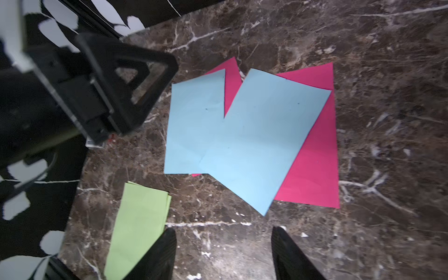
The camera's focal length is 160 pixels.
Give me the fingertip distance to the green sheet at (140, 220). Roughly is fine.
Roughly 34 centimetres

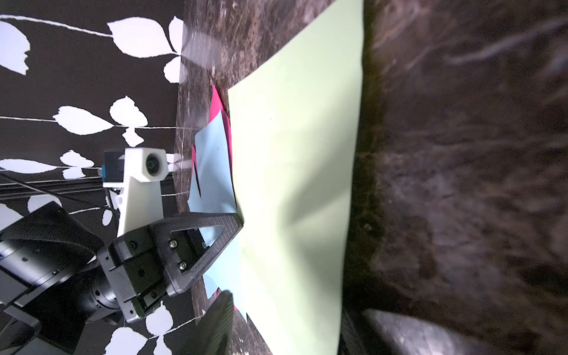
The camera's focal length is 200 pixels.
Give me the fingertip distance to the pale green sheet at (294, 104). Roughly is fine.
Roughly 9 centimetres

